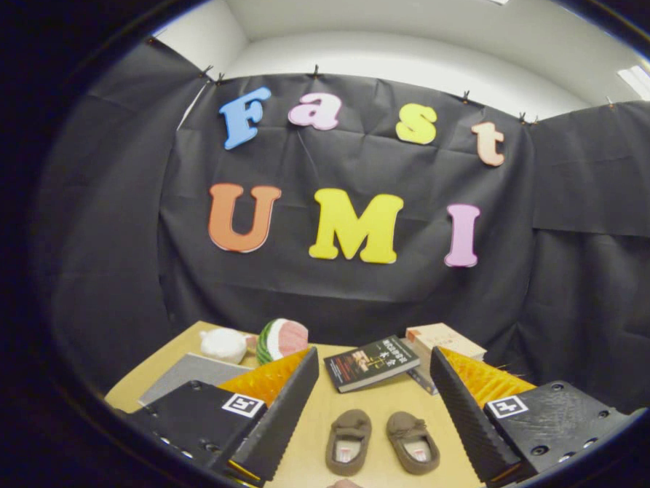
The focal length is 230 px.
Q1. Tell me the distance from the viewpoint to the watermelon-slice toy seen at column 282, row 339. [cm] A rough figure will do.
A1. 64 centimeters

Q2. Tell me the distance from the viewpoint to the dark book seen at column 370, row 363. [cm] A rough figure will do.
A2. 58 centimeters

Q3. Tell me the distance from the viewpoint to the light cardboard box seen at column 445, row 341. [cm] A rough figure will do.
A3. 58 centimeters

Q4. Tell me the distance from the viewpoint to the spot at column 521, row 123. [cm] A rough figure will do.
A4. 83 centimeters

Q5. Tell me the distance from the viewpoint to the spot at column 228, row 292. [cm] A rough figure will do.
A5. 95 centimeters

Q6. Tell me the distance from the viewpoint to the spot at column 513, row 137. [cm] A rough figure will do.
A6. 84 centimeters

